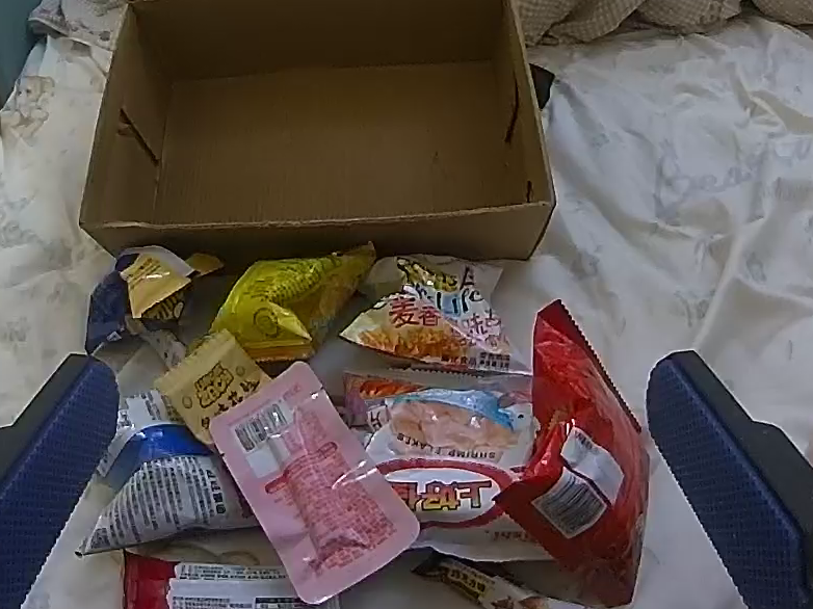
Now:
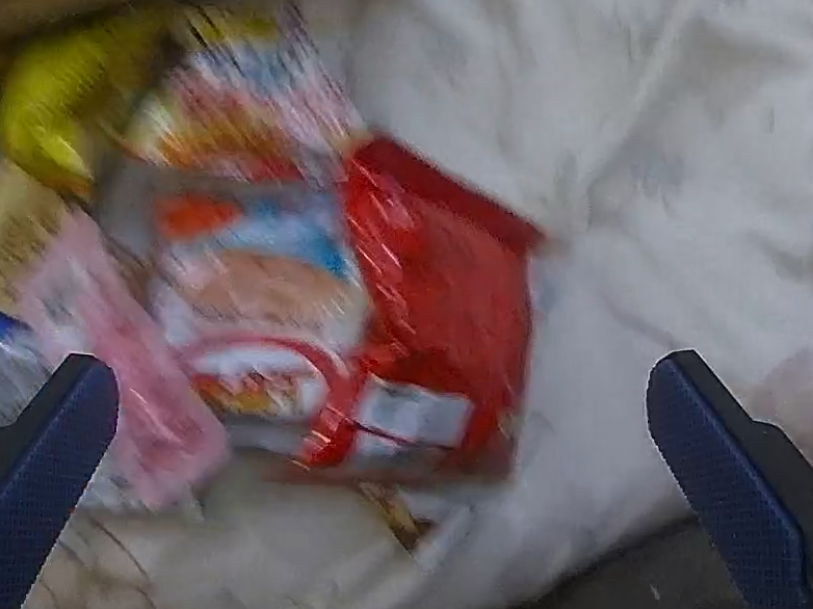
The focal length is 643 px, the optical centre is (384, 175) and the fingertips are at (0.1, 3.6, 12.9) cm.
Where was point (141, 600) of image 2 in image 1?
out of view
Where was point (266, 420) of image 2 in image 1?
[444, 521]
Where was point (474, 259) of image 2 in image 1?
[614, 406]
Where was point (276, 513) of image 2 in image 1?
out of view
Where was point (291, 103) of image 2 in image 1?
[469, 325]
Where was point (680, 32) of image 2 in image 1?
[724, 295]
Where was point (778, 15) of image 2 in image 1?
[788, 287]
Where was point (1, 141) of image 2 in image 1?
[223, 312]
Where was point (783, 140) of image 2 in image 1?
[800, 361]
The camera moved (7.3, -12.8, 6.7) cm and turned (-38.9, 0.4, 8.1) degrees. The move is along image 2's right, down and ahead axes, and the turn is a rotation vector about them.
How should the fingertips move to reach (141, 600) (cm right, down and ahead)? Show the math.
Same point in image 1: out of view, so can't triangulate
Depth by eye ≈ 23.9 cm
Right of the camera ≈ -11.5 cm
Down from the camera ≈ 20.1 cm
From the fingertips = (right, down, depth) - fingertips = (-11.5, 20.1, 23.9) - (0.1, 3.6, 12.9) = (-11.6, 16.5, 11.0) cm
Between the fingers? no
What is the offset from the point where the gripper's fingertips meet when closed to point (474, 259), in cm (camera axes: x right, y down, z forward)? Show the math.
Same point in image 1: (614, 406)
Lens distortion: large, but it has little effect on this depth
Corrected for the turn = (614, 406) rotated by (38.9, -0.4, -8.1) degrees = (610, -83)
Shift in y = -83 - 259 = -342 px
Pixels from centre = -83 - 175 = -258 px
Depth = (focal length × move down - pixels from centre × move ahead) / shift = (643 × (-12.8) - (-258) × 6.7) / (-342) = (-8230.4 - (-1728.6)) / (-342) = -6501.8 / (-342) = 19.0 cm
Right of the camera = (x - centre x) × depth / focal length = (474 - 384) × 19.0 / 643 = 2.7 cm
Down from the camera = (y - centre y) × depth / focal length = (259 - 175) × 19.0 / 643 = 2.5 cm
From the fingertips = (right, down, depth) - fingertips = (2.7, 2.5, 19.0) - (0.1, 3.6, 12.9) = (2.6, -1.1, 6.1) cm
Between the fingers? no
